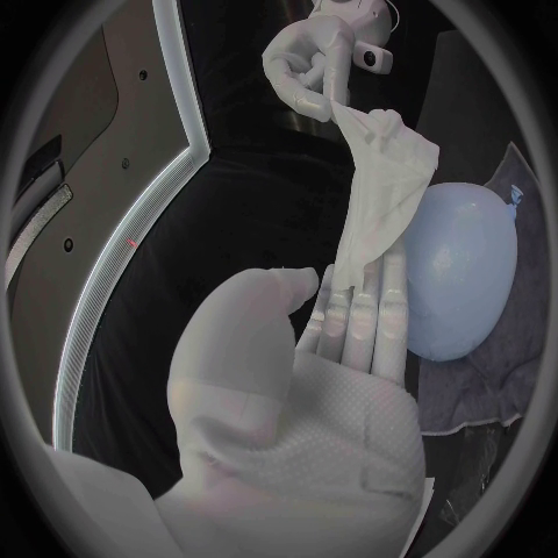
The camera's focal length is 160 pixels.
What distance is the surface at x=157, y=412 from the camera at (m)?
0.579 meters
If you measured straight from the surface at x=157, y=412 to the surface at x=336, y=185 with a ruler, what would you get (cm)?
162.0 centimeters
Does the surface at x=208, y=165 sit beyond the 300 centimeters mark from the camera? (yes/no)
no
